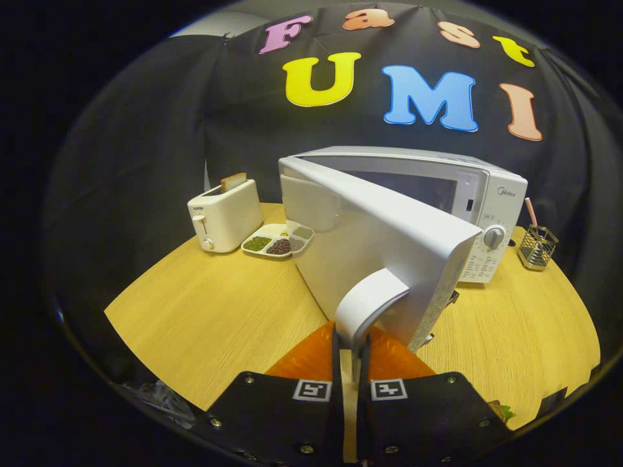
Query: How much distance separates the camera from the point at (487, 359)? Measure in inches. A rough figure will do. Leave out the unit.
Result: 6
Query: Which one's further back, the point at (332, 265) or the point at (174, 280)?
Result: point at (174, 280)
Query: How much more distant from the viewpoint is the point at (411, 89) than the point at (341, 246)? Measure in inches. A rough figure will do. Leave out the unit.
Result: 13
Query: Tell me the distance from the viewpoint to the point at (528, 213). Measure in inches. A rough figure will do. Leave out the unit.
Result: 18
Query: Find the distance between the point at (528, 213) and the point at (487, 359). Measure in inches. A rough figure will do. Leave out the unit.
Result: 27
